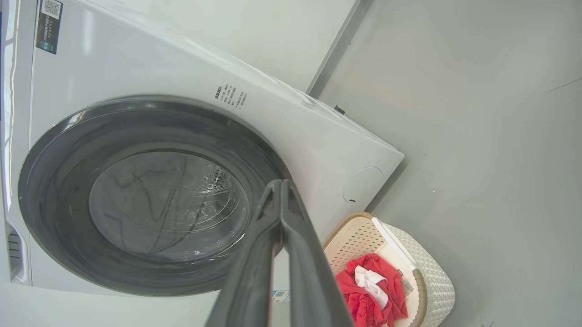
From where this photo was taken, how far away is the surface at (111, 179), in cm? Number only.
38.8
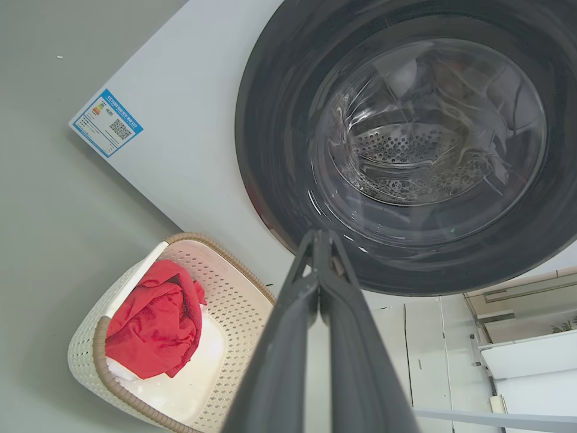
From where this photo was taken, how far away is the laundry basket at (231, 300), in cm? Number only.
56.0
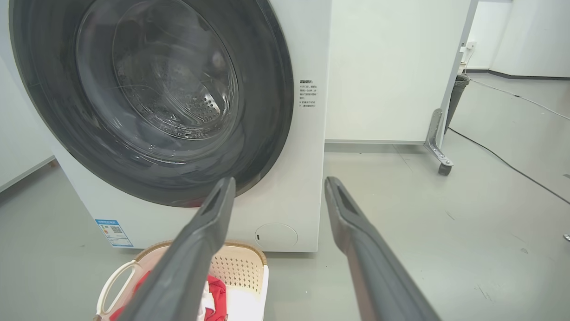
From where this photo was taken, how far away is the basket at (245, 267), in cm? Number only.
51.0
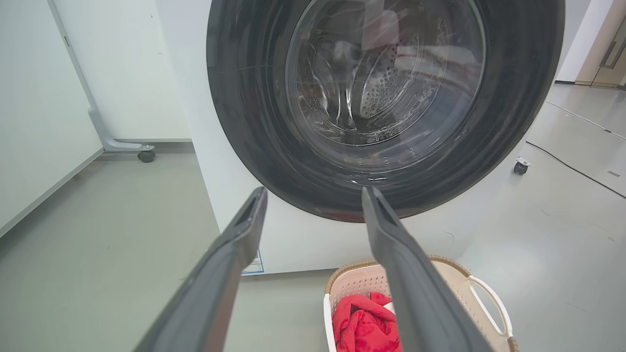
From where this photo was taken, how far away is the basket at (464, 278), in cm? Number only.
46.0
